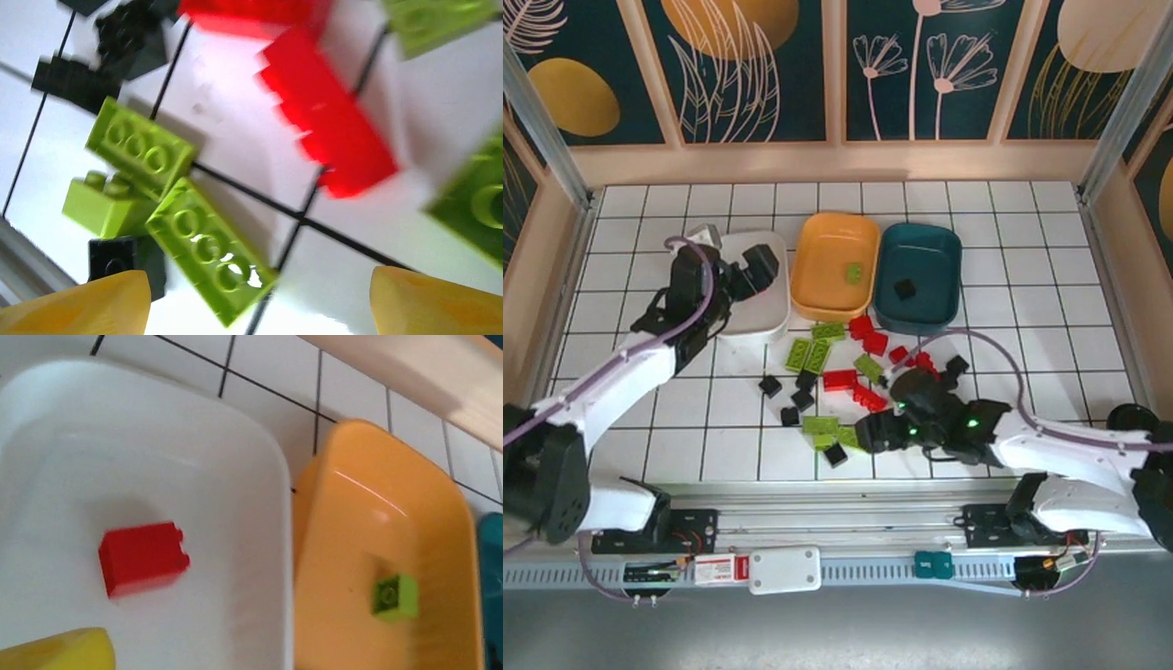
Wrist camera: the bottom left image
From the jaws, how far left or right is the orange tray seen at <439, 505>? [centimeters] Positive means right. +11.9
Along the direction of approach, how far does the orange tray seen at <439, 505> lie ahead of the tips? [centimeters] 28.1
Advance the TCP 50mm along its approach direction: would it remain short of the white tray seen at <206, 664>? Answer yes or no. Yes.
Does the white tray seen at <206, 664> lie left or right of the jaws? left
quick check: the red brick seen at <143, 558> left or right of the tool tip left
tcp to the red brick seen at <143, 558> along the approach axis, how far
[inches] 4.8
